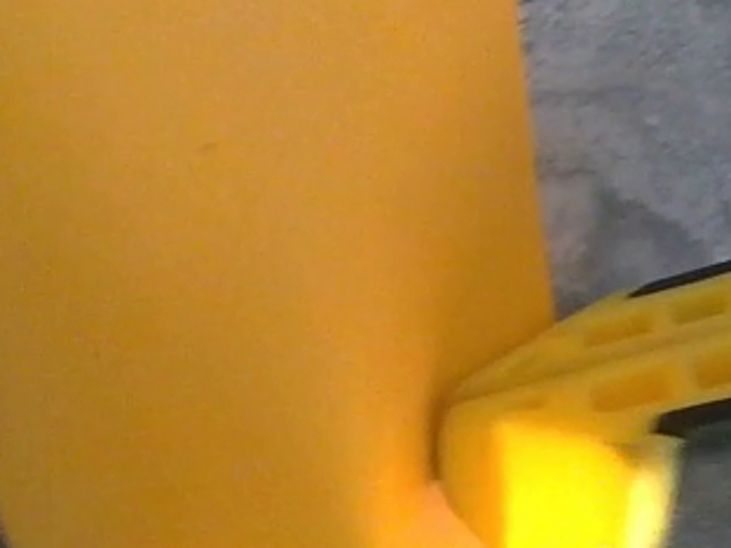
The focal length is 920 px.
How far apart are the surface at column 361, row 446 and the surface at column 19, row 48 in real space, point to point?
roughly 63 mm
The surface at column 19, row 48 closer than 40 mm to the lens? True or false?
false
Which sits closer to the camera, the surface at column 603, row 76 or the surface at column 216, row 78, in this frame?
the surface at column 216, row 78
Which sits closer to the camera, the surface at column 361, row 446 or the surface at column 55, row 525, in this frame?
the surface at column 55, row 525
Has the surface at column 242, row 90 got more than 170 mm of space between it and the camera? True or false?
false
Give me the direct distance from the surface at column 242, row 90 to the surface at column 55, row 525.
roughly 49 mm
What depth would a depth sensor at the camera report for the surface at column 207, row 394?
roughly 104 mm
